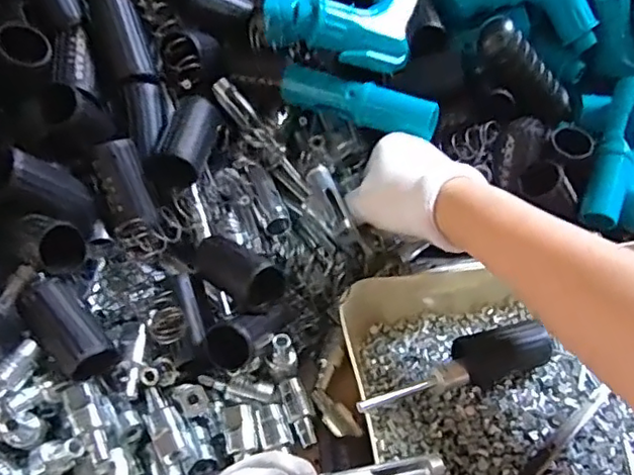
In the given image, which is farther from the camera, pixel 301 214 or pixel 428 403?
pixel 301 214

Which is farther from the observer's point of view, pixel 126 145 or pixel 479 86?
pixel 479 86

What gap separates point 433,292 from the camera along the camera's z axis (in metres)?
0.47

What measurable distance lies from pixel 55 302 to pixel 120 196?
93 millimetres

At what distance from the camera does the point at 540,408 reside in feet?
1.25

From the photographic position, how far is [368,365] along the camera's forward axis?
434 mm

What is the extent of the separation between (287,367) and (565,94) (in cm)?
33.8

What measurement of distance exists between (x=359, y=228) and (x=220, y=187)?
11.8 cm

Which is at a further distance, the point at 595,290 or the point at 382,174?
the point at 382,174

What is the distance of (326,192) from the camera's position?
0.47 m

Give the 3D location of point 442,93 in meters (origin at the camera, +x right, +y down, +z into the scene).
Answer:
(0.109, -0.119, 0.540)

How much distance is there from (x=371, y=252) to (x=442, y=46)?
0.19 meters

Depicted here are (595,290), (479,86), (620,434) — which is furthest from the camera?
(479,86)

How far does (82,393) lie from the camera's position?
39.6cm

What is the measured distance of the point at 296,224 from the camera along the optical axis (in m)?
0.51

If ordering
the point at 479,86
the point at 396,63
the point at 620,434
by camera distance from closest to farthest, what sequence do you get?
1. the point at 620,434
2. the point at 396,63
3. the point at 479,86

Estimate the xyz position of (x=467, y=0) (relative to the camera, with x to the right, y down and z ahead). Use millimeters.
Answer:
(130, -194, 543)

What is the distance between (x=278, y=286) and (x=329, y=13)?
199 mm

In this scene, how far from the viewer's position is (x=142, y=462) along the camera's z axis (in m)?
0.41

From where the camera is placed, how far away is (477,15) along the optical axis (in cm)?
55.2

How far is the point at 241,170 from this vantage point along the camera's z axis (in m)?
0.51

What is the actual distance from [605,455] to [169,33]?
0.43m

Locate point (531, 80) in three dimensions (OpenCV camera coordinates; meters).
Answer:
(0.179, -0.126, 0.516)
